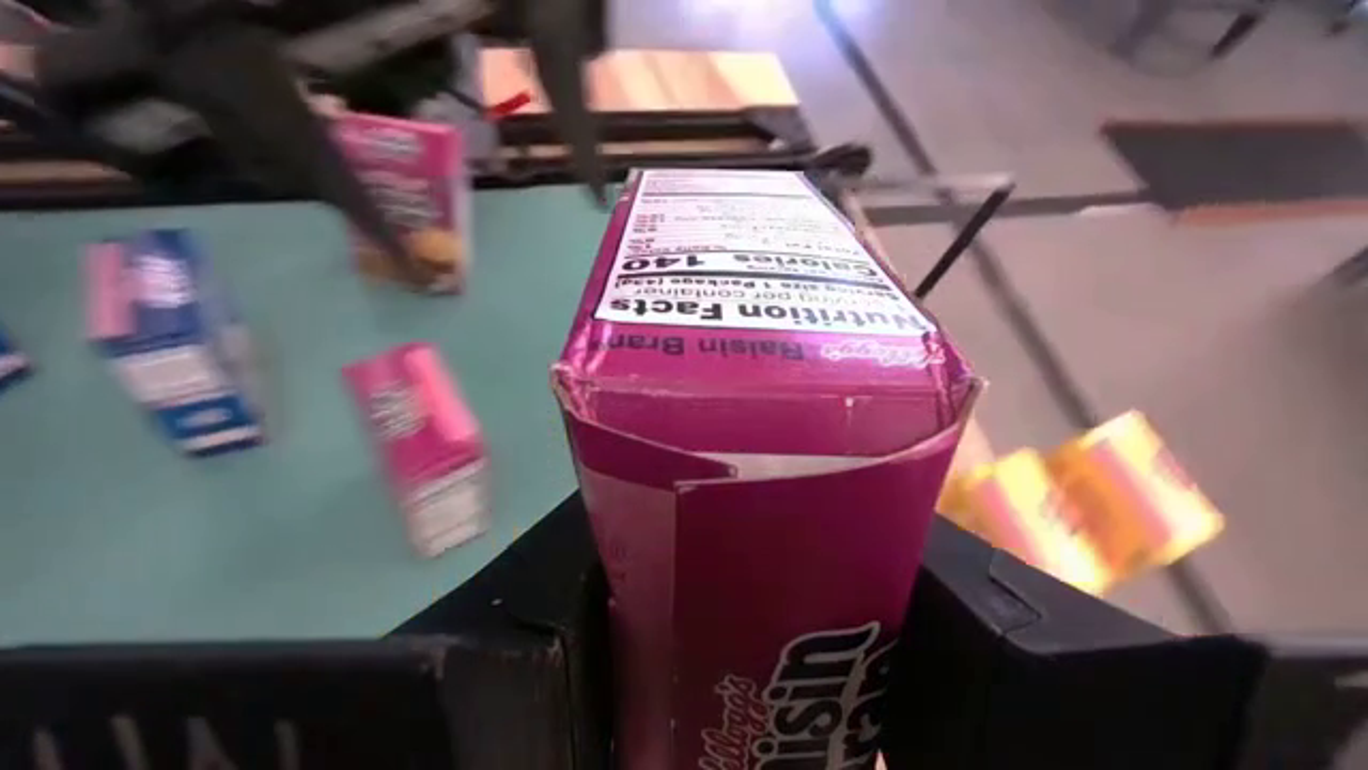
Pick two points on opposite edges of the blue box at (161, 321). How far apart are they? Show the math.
Physical size ~ 12.9 cm
Edges: (117, 240), (232, 448)
Size in the image = sqrt((232 - 117)**2 + (448 - 240)**2) = 238 px
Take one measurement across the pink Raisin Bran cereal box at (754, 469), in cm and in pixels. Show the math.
Physical size ~ 3.3 cm
Edges: (578, 469), (945, 469)
Size in the image = 945 - 578 = 367 px
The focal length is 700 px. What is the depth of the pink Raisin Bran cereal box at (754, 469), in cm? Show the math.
Distance = focal length * physical size / size in the image = 700 * 3.3 / 367 = 6.3 cm
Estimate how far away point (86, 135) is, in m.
0.18
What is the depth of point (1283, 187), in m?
2.43
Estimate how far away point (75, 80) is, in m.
0.17
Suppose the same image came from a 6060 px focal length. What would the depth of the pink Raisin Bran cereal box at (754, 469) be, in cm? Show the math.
Distance = focal length * physical size / size in the image = 6060 * 3.3 / 367 = 54.5 cm
